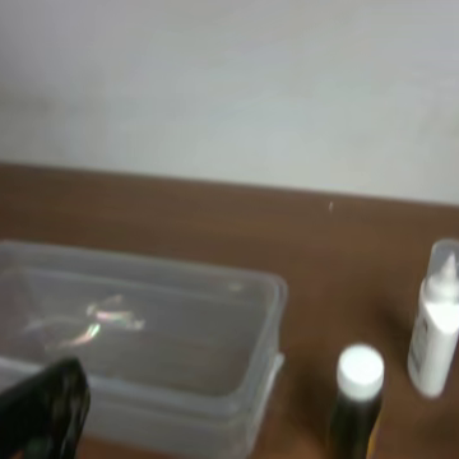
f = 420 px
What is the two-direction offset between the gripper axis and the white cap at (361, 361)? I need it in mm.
49 millimetres right; 120 millimetres down
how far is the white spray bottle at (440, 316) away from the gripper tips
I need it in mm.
261 millimetres
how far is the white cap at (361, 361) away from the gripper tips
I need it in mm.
189 millimetres
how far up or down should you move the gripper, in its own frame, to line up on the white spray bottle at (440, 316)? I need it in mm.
126 millimetres down
